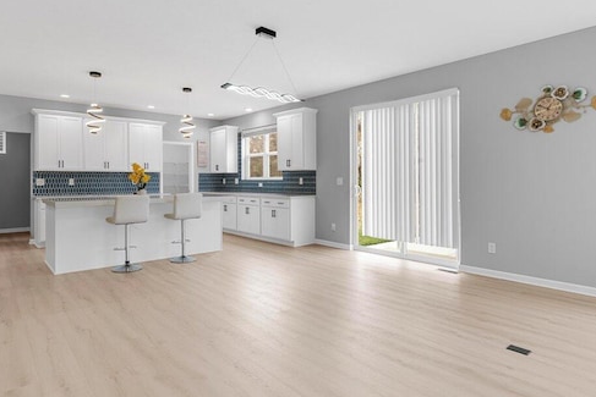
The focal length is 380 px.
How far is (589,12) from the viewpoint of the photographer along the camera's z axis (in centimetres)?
355

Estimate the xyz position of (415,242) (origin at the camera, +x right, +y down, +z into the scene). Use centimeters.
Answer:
(164, 61, 544)

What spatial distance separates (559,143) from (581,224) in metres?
0.86

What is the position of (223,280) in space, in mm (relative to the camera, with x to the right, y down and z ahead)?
(-877, 951, 4444)

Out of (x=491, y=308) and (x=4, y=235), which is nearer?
(x=491, y=308)

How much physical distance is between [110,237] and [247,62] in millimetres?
2945

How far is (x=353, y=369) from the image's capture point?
2.41 meters

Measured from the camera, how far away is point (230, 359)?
98.9 inches

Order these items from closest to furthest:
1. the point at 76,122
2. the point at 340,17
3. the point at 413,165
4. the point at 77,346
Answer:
the point at 77,346 < the point at 340,17 < the point at 413,165 < the point at 76,122

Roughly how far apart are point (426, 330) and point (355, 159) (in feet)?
11.8

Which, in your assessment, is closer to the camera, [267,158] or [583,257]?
[583,257]

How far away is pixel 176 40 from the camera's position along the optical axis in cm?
402

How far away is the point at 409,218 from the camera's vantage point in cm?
548

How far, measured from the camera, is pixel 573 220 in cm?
408

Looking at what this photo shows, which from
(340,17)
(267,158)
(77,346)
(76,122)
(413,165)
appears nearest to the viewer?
(77,346)

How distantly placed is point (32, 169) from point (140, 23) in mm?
4701

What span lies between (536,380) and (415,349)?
0.69m

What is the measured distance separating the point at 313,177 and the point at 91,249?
3.87m

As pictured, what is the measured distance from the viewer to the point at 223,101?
7.23m

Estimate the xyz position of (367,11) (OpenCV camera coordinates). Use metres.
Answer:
(0.63, -1.71, 3.40)

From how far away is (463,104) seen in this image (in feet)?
15.8

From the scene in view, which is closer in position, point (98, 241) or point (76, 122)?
point (98, 241)

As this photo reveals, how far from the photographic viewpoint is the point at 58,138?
6646mm
